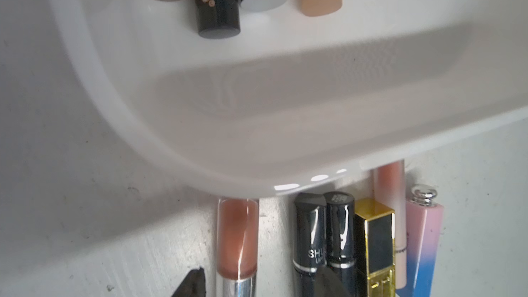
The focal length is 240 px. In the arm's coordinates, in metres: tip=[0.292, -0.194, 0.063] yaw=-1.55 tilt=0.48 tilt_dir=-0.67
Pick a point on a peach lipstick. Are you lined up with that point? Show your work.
Peach lipstick: pixel (237, 242)
Where the gripper would land: (229, 234)
Gap right in the picture ≈ 0.004 m
Gap up in the picture ≈ -0.004 m
Picture right, in the arm's axes = (cos(yaw), sin(yaw)) = (cos(-1.55), sin(-1.55)) = (0.021, -1.000)
Picture up, in the arm's axes = (-sin(yaw), cos(yaw)) = (1.000, 0.021)
Move = gap right · picture right + gap up · picture up = 0.004 · (0.021, -1.000) + (-0.004) · (1.000, 0.021) = (-0.004, -0.004) m
Goal = tip + move = (0.292, -0.194) + (-0.004, -0.004) = (0.288, -0.198) m
Length of the move = √((-0.004)² + (-0.004)²) = 0.006 m
Lined up (within 0.02 m)? 0.006 < 0.02, so yes
